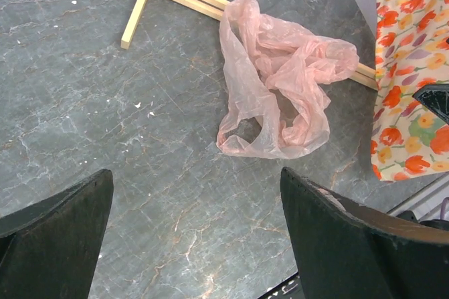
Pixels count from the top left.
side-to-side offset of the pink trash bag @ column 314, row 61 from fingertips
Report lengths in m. Right: 0.192 metres.
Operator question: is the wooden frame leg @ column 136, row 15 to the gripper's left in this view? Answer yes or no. Yes.
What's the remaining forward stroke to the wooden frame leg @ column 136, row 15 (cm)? Roughly 38.0 centimetres.
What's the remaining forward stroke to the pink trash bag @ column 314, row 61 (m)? Roughly 0.317 metres.
